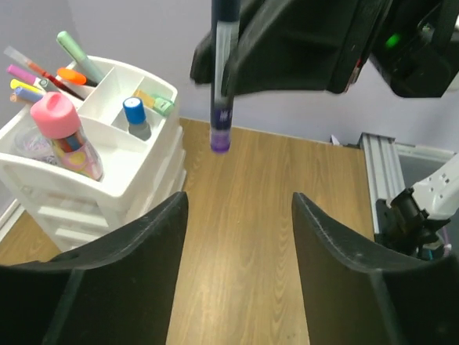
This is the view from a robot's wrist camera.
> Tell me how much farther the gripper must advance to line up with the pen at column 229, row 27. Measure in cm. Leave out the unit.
1.9
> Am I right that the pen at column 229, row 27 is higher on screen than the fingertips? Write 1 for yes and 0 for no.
1
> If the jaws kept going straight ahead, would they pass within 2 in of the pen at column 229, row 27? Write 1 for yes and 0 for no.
0
